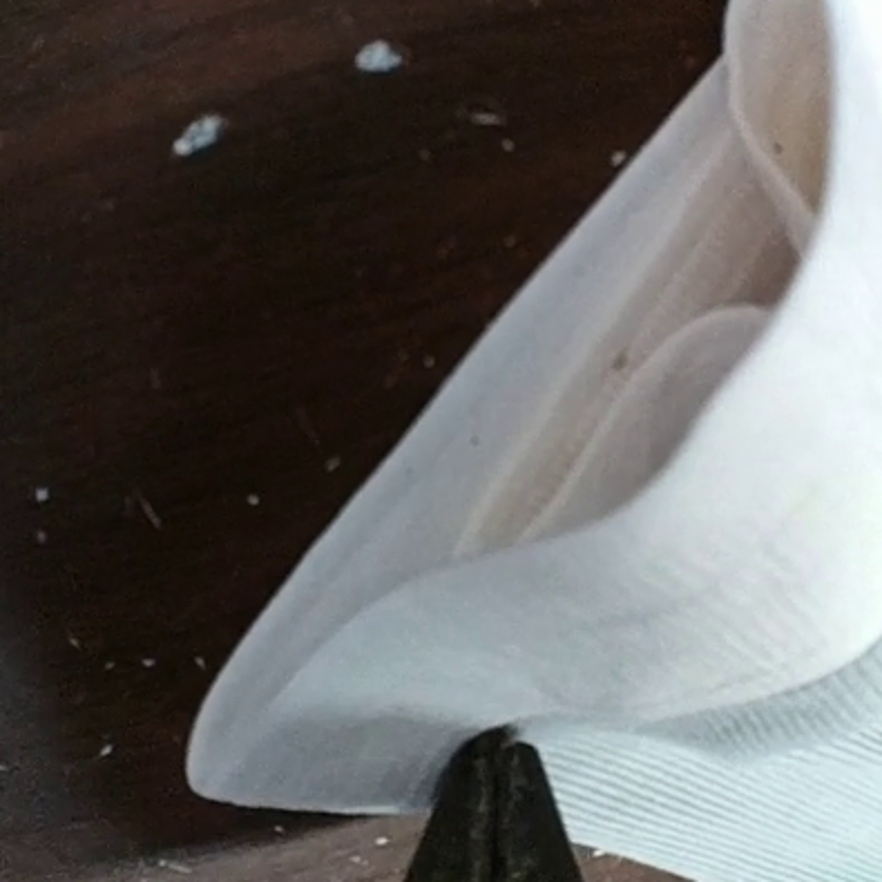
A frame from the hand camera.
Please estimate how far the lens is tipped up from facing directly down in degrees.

Approx. 25 degrees

